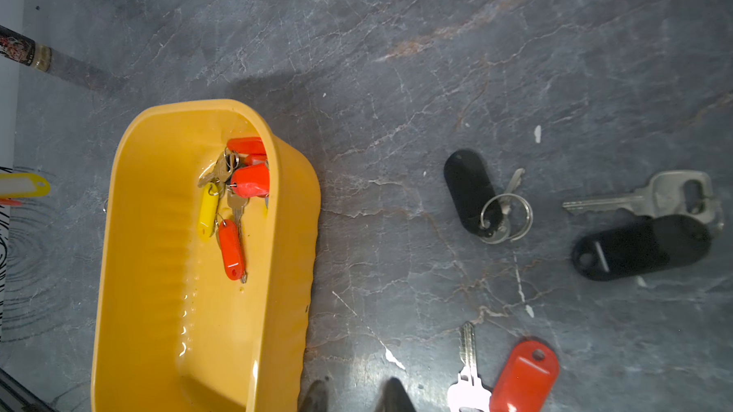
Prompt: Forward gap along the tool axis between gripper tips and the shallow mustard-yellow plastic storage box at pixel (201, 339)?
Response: 4.8 inches

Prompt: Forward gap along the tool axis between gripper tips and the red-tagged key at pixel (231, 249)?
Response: 5.3 inches

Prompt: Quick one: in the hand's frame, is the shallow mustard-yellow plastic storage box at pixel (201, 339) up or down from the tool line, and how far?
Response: down: 4.4 inches

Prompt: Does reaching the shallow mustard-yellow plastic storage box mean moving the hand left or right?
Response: left

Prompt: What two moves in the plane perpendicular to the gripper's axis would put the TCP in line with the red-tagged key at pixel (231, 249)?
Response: left: 4.1 inches / down: 1.1 inches

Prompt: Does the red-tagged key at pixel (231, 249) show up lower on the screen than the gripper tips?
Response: no

